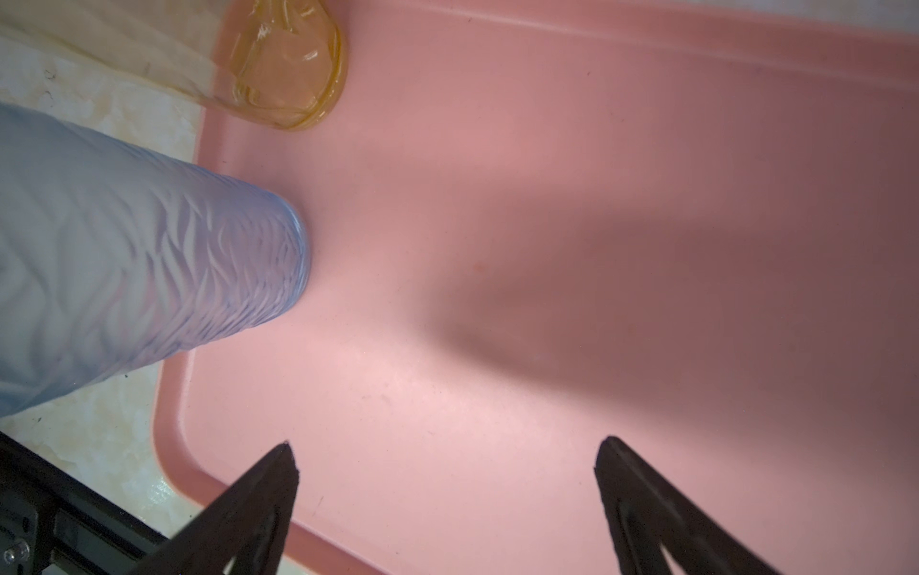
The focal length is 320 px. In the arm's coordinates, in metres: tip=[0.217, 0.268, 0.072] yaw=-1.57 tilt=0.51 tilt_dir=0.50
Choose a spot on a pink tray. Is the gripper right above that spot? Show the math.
Pink tray: at (604, 196)
Where the gripper would land: (475, 386)
Offset right in the picture ~ 0.054 m
Offset up in the picture ~ 0.080 m
Picture right, in the arm's axes = (cos(yaw), sin(yaw)) = (cos(-1.57), sin(-1.57)) = (0.001, -1.000)
Picture up, in the arm's axes = (-sin(yaw), cos(yaw)) = (1.000, 0.001)
Move = offset right * picture right + offset up * picture up = 0.054 * (0.001, -1.000) + 0.080 * (1.000, 0.001) = (0.080, -0.054) m
Target = tip + move = (0.217, 0.268) + (0.080, -0.054) = (0.297, 0.214) m
Distance to move = sqrt(0.080**2 + (-0.054)**2) = 0.097 m
Lined up (within 0.02 m)? 0.097 >= 0.02, so no
